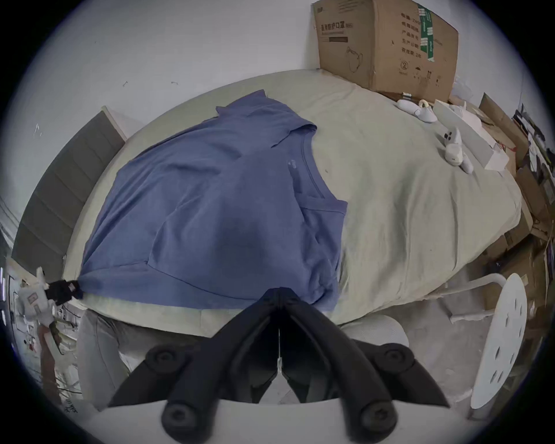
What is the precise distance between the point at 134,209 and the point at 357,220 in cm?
41.4

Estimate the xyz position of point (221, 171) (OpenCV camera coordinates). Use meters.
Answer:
(-0.092, -0.083, 0.252)

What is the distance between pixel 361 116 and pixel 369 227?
30.1 cm

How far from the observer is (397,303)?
13.7 centimetres

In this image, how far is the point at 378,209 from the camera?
0.594ft

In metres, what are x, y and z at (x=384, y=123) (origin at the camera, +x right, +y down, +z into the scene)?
(0.243, -0.224, 0.281)

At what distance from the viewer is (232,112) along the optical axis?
378 millimetres

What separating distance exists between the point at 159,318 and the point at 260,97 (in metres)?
0.555

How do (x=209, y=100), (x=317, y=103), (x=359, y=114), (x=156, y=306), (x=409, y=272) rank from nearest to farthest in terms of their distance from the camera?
(x=409, y=272)
(x=156, y=306)
(x=359, y=114)
(x=317, y=103)
(x=209, y=100)

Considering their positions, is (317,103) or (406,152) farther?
(317,103)

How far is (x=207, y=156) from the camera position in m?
0.293

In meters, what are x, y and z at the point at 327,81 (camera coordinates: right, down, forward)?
(0.204, -0.569, 0.489)

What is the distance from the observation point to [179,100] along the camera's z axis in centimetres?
77.3

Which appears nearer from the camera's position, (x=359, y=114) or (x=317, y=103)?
(x=359, y=114)

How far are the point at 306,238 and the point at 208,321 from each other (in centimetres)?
13.9

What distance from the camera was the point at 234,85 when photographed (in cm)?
67.3

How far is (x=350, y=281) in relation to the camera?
0.483 feet

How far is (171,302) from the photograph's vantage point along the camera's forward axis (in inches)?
6.11

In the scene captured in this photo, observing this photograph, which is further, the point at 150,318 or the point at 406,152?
the point at 406,152

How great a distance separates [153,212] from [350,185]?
32.8 centimetres

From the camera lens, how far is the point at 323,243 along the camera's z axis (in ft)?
0.549

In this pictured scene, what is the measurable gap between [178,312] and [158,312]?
38mm

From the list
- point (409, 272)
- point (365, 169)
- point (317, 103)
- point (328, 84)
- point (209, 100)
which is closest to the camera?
point (409, 272)
